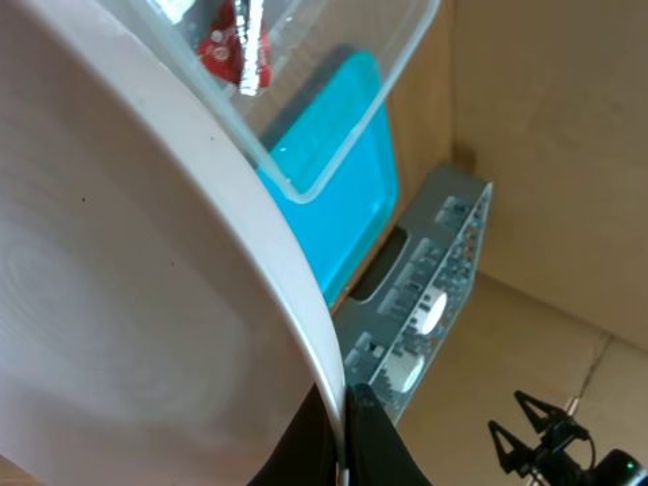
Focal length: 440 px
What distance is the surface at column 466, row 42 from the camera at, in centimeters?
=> 61.0 centimeters
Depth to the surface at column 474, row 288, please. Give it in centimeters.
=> 127.4 centimeters
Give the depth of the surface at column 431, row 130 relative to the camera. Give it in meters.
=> 0.693 meters
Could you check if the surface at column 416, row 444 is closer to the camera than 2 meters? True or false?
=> true
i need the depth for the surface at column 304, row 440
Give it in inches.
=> 2.6 inches
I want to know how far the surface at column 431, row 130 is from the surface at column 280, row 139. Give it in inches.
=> 15.3 inches
